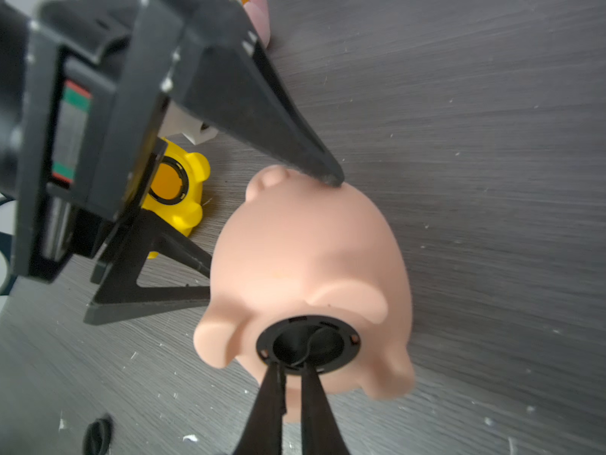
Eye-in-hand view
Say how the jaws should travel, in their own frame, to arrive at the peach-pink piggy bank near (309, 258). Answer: right by 2 mm; up by 38 mm; forward by 15 mm
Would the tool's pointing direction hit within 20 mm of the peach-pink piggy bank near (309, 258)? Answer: no
